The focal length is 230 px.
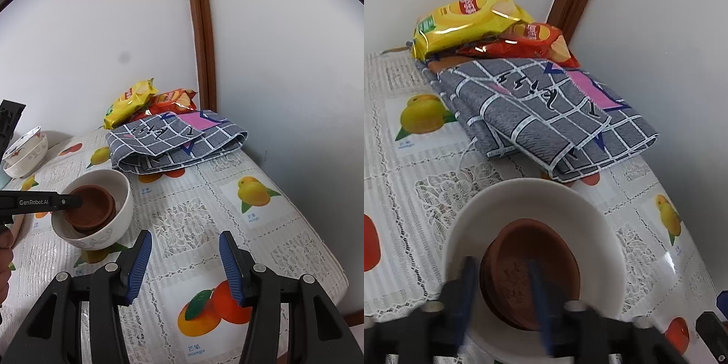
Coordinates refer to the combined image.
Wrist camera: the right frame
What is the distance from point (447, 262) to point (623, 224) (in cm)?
19.9

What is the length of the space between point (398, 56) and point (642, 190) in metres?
0.434

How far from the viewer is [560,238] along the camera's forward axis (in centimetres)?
14.5

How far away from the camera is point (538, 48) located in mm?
328

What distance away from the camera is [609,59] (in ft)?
1.504

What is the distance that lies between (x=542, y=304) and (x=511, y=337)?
0.054 m

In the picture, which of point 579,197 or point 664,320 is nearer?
point 579,197

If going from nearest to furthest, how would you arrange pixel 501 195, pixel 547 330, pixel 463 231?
1. pixel 547 330
2. pixel 463 231
3. pixel 501 195

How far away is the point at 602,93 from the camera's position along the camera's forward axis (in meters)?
0.334

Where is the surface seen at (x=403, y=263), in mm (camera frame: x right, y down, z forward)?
(-105, 60, 137)

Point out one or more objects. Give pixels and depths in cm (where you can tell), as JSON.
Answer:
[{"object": "white bowl", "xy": [595, 230], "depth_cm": 16.4}, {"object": "folded grey checked cloth", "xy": [544, 115]}]

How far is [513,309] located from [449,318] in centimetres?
4.9

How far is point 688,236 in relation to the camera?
291mm

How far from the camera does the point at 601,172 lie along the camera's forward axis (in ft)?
0.910

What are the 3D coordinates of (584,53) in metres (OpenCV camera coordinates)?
(0.108, -0.322, 0.501)

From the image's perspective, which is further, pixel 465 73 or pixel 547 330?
pixel 465 73

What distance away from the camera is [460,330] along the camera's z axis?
60 mm

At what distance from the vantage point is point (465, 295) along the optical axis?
76mm
